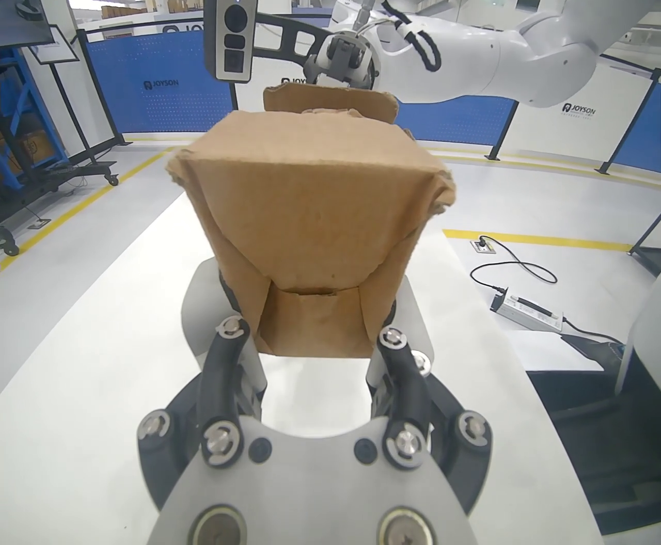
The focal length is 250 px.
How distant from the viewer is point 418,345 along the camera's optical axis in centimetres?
9.0

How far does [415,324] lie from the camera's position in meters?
0.097

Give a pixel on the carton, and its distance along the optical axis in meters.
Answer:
(311, 205), 0.067 meters

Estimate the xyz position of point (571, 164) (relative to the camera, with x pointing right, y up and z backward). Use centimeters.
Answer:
(301.7, 132.9, -266.7)

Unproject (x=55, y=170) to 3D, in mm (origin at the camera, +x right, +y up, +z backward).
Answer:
(-2116, 868, -1838)

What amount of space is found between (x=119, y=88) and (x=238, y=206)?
12.558ft

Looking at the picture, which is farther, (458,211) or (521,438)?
(458,211)

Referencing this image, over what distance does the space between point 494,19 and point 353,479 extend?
5.266 m

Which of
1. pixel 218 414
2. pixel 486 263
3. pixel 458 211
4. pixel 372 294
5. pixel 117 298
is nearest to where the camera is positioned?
pixel 218 414

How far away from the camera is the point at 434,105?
253.3 cm

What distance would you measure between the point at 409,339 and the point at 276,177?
2.86 inches

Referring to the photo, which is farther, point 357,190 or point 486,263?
point 486,263

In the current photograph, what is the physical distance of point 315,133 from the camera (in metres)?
0.074

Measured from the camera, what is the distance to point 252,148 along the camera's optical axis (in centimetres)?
6.3

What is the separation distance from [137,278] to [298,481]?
1.371 feet

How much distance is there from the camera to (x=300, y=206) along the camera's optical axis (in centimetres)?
6.7

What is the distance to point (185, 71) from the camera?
7.820 feet

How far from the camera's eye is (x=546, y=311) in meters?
1.051
